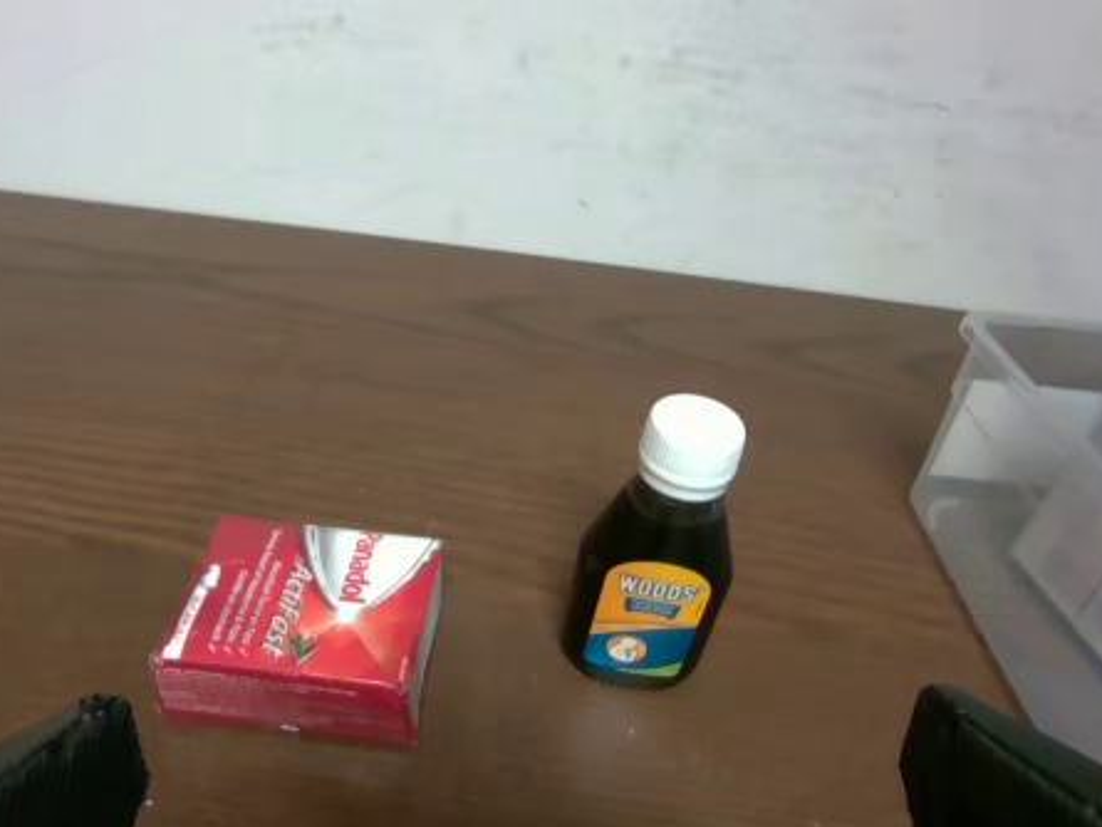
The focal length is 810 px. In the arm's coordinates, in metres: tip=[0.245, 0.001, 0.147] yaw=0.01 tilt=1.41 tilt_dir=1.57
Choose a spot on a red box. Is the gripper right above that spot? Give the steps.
Red box: at (295, 645)
Going straight down, the gripper lands: below the picture
Gap right in the picture: about -0.052 m
Gap up in the picture: about 0.117 m
Picture right, in the arm's axes = (cos(yaw), sin(yaw)) = (cos(0.01), sin(0.01)) = (1.000, 0.010)
Picture up, in the arm's axes = (-sin(yaw), cos(yaw)) = (-0.010, 1.000)
Move = gap right * picture right + gap up * picture up = -0.052 * (1.000, 0.010) + 0.117 * (-0.010, 1.000) = (-0.053, 0.116) m
New position = tip + move = (0.245, 0.001) + (-0.053, 0.116) = (0.192, 0.117) m
Length of the move = sqrt((-0.053)^2 + 0.116^2) = 0.128 m
Lined up (within 0.02 m)? 0.128 >= 0.02, so no
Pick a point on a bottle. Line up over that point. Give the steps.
Bottle: at (655, 570)
Going straight down, the gripper lands: below the picture
Gap right in the picture: about 0.061 m
Gap up in the picture: about 0.133 m
Picture right, in the arm's axes = (cos(yaw), sin(yaw)) = (cos(0.01), sin(0.01)) = (1.000, 0.010)
Picture up, in the arm's axes = (-sin(yaw), cos(yaw)) = (-0.010, 1.000)
Move = gap right * picture right + gap up * picture up = 0.061 * (1.000, 0.010) + 0.133 * (-0.010, 1.000) = (0.060, 0.134) m
New position = tip + move = (0.245, 0.001) + (0.060, 0.134) = (0.305, 0.135) m
Length of the move = sqrt(0.060^2 + 0.134^2) = 0.147 m
Already lined up (within 0.02 m)? 0.147 >= 0.02, so no
